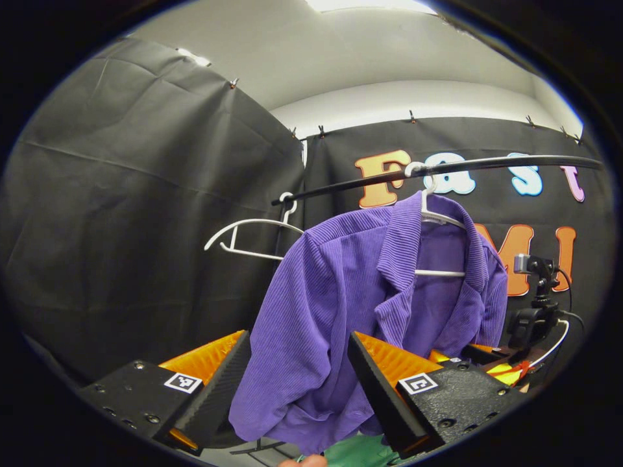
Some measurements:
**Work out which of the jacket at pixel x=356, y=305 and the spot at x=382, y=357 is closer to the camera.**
The spot at x=382, y=357.

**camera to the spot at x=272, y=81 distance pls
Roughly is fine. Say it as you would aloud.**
One hundred sixty-six centimetres.

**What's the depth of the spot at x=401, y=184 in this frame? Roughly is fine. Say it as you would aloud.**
Seventy-nine centimetres.

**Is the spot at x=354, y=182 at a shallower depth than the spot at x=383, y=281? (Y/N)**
N.

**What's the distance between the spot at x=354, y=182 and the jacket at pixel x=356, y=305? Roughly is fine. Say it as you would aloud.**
Twenty-four centimetres.

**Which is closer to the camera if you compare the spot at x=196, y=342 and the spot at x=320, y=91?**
The spot at x=196, y=342.

